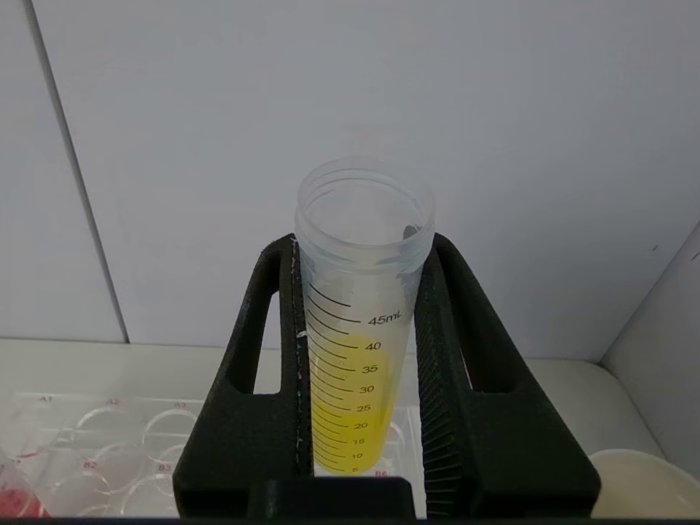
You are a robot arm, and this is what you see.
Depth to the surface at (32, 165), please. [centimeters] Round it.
27 cm

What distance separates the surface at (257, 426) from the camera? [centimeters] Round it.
8 cm

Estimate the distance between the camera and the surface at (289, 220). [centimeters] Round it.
31 cm

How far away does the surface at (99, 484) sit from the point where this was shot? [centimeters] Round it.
28 cm

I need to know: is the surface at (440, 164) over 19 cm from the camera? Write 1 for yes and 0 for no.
1

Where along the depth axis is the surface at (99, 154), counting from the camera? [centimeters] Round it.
27 cm

